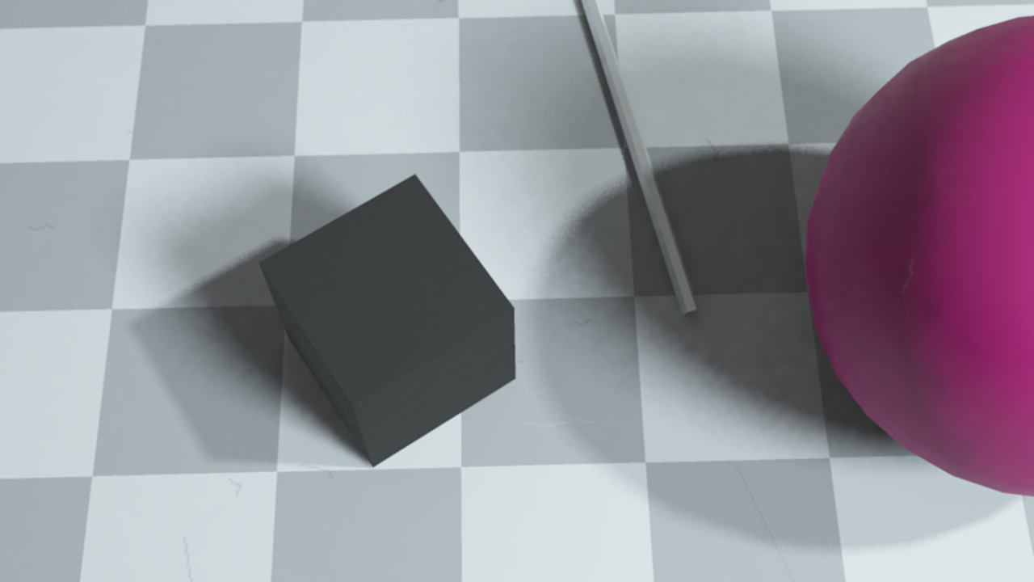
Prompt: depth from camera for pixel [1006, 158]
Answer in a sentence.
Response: I'd say 18.0 cm.

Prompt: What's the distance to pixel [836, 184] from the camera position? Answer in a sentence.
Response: Its depth is about 20.3 cm.

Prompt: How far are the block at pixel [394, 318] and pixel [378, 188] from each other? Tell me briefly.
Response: About 5.1 cm.

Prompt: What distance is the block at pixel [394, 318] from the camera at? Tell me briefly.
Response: Roughly 21.4 cm from the viewpoint.

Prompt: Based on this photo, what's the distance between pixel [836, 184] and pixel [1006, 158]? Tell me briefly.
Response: Straight line: 2.9 cm.

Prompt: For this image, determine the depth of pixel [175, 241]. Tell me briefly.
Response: 25.4 cm.

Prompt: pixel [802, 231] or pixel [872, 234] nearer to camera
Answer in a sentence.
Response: That would be pixel [872, 234].

